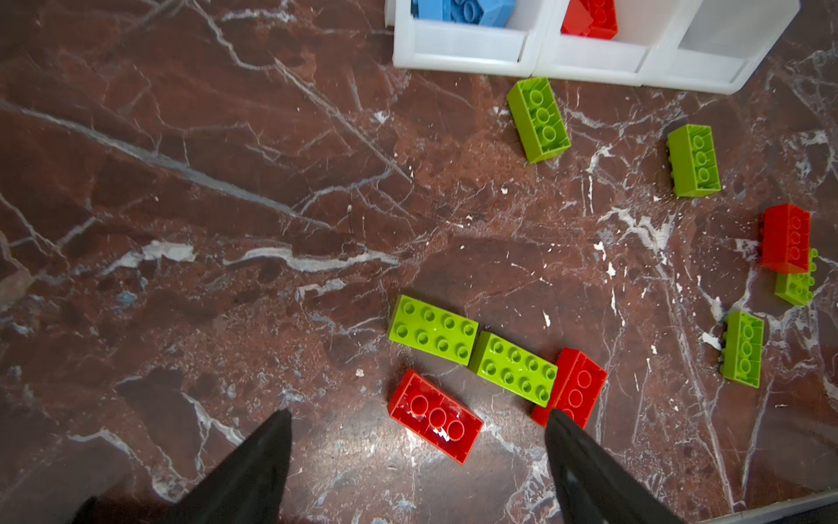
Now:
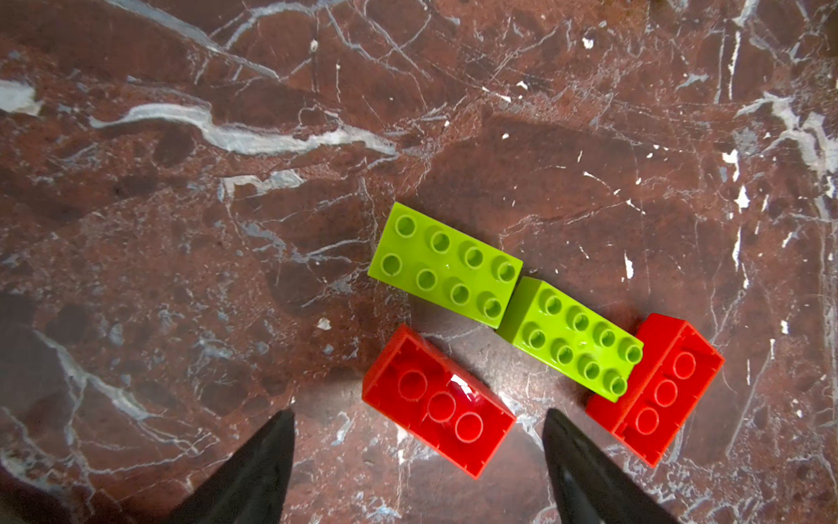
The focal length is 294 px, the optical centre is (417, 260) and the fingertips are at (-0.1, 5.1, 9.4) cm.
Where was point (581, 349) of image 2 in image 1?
[519, 373]
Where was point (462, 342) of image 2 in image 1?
[447, 377]
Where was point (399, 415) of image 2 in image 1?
[412, 426]
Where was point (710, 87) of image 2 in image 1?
[579, 207]
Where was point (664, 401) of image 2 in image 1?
[575, 404]
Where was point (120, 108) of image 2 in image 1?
[240, 253]
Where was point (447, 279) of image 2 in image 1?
[435, 337]
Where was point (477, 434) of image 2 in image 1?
[460, 435]
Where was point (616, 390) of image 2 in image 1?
[543, 398]
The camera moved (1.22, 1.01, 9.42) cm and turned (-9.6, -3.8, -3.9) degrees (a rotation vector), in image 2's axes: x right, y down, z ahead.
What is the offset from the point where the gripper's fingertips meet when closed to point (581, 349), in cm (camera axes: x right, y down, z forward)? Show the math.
In image 1: (519, 373)
Lens distortion: small
Without the rotation = (519, 373) rotated by (9.6, 3.8, 3.9) degrees = (529, 328)
Parallax in x = 529 − 581 = -52 px
Pixels from centre = 529 − 417 = 112 px
Depth = (focal length × move right − pixels from centre × move ahead) / parallax = (294 × 1.22 − 112 × 9.42) / (-52) = (358.68 − 1055.04) / (-52) = -696.36 / (-52) = 13.4 cm
Right of the camera ≈ 7.4 cm
Down from the camera ≈ 3.8 cm
Offset = (right, down, depth) − fingertips = (7.4, 3.8, 13.4) − (-0.1, 5.1, 9.4) = (7.5, -1.3, 4.0) cm
If I closed now, would that point be between the fingertips? no
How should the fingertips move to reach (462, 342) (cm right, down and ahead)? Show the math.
In image 1: (447, 377)
Lens distortion: small, but non-square pixels can throw off triangulation
Estimated depth ≈ 15.1 cm
Right of the camera ≈ 2.3 cm
Down from the camera ≈ 3.9 cm
Offset = (right, down, depth) − fingertips = (2.3, 3.9, 15.1) − (-0.1, 5.1, 9.4) = (2.4, -1.2, 5.7) cm
If I closed now, would that point be between the fingertips? no
